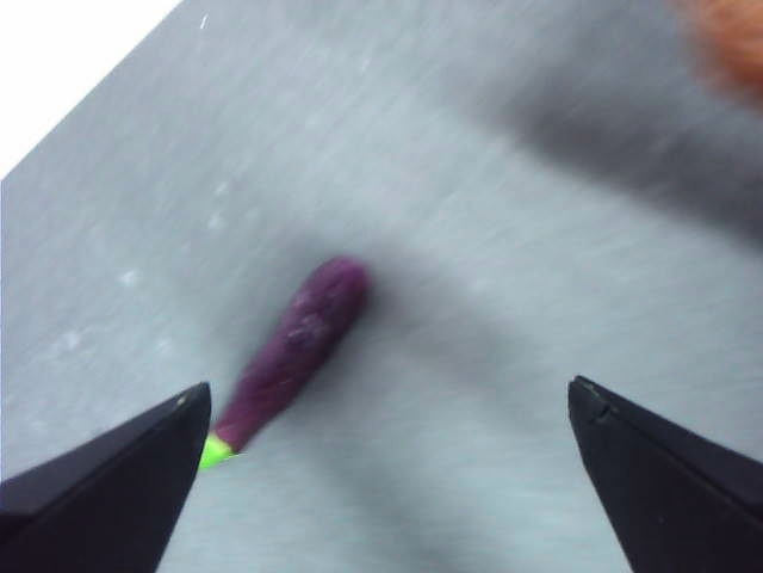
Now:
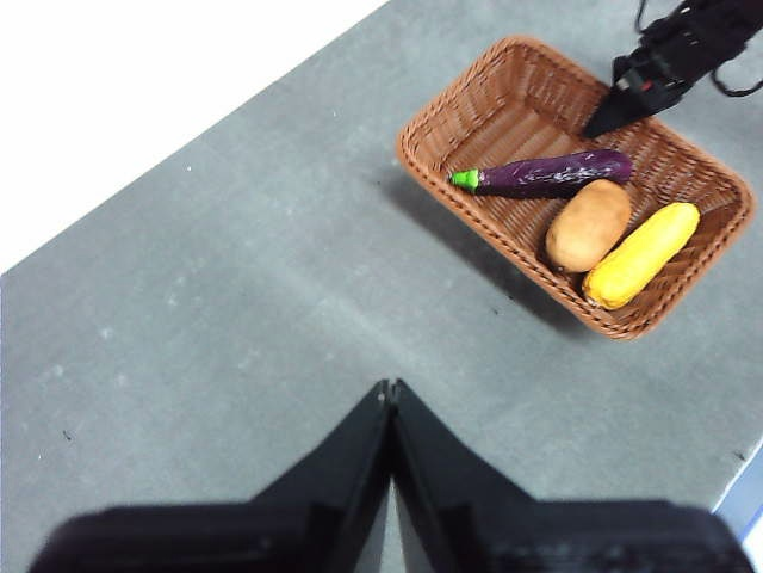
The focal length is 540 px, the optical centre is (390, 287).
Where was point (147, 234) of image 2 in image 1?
[161, 127]
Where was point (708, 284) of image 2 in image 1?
out of view
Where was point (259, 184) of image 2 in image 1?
[310, 29]
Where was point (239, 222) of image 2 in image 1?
[290, 91]
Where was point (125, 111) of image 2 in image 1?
out of view
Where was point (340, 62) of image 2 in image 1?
out of view
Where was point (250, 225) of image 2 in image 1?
[309, 93]
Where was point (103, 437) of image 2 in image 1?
hidden
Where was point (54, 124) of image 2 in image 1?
out of view
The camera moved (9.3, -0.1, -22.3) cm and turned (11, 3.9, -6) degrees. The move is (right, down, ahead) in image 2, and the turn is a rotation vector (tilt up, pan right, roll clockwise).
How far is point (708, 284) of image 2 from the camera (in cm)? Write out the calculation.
In image 1: out of view, so can't triangulate
Depth ≈ 56.0 cm
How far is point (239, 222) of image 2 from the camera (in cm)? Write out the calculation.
In image 1: (290, 91)
Lens distortion: small
Without the rotation = (290, 91) rotated by (-11, -3.9, 6) degrees = (273, 189)
Disparity in x = 273 − 239 = 34 px
Pixels from centre = 273 − 390 = -117 px
Depth = (focal length × move right − pixels from centre × move ahead) / disparity = (540 × 9.3 − (-117) × (-22.3)) / 34 = (5022 − 2609.1) / 34 = 2412.9 / 34 = 71.0 cm
